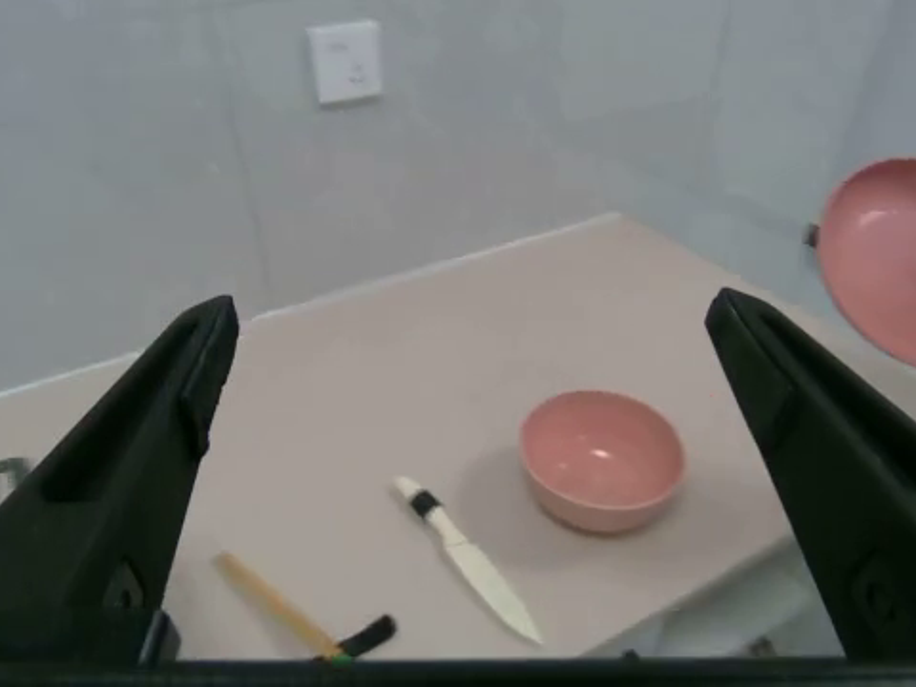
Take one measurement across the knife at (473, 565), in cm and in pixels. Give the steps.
Actual size: about 20.3 cm
Endpoints: (398, 477), (540, 642)
Size in pixels = sqrt((540 - 398)^2 + (642 - 477)^2) = 218 px
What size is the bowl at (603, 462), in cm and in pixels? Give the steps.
Actual size: about 14.3 cm
Endpoints: (523, 462), (684, 462)
Size in pixels = 684 - 523 = 161 px
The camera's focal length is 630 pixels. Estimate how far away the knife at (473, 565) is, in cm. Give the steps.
Depth = focal length * actual size / size in pixels = 630 * 20.3 / 218 = 58.7 cm
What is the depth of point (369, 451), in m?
0.674
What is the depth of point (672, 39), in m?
0.964
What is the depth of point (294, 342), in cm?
84.5
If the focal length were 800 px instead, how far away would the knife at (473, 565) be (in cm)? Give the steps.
Depth = focal length * actual size / size in pixels = 800 * 20.3 / 218 = 74.5 cm
